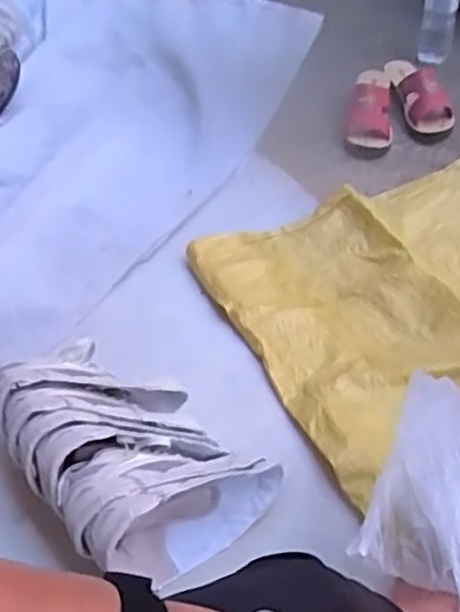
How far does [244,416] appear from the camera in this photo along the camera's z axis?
938 mm

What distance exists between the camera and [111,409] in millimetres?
846

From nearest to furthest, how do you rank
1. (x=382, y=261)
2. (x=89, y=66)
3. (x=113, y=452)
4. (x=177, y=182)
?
(x=113, y=452)
(x=382, y=261)
(x=177, y=182)
(x=89, y=66)

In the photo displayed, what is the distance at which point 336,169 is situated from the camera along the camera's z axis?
1254mm

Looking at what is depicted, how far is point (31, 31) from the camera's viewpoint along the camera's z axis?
1.55 m

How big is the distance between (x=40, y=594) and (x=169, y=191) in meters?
1.01

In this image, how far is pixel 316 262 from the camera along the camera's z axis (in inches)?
44.08

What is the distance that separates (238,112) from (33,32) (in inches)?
19.75

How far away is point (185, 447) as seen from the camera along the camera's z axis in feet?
2.73

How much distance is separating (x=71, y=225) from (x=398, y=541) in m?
0.76

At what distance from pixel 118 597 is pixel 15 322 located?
0.85 meters

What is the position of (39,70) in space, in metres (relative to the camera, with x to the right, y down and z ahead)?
(-0.371, -0.459, 1.512)

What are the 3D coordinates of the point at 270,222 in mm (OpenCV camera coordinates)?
(69, -137, 1216)

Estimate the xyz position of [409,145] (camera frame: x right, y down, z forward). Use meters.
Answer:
(0.325, -0.287, 1.318)

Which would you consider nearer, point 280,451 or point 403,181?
point 280,451

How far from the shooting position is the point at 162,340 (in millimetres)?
1048

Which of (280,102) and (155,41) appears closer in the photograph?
(280,102)

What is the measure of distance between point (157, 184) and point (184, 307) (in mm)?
258

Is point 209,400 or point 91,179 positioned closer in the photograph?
point 209,400

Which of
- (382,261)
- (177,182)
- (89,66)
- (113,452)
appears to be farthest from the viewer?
(89,66)

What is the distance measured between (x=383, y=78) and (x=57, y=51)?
25.50 inches

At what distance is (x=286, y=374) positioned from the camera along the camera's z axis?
99.0cm

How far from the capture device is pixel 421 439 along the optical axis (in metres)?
0.65
